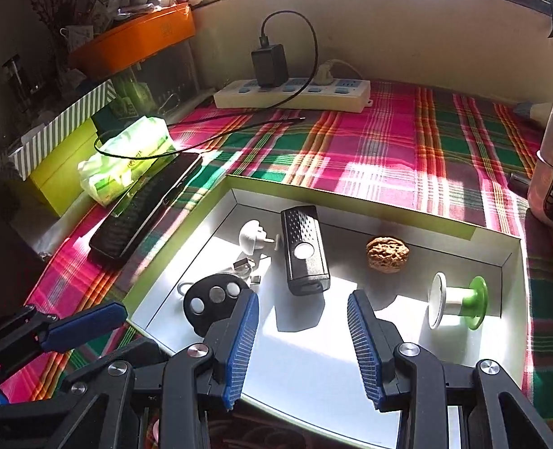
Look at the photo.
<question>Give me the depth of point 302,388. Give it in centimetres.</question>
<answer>14.2</answer>
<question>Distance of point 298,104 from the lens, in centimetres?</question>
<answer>38.1</answer>
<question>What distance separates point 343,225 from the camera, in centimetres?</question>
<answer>21.1</answer>
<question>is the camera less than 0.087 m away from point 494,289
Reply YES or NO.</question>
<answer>NO</answer>
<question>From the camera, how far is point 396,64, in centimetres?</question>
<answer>38.9</answer>
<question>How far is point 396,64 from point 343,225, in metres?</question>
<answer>0.365</answer>
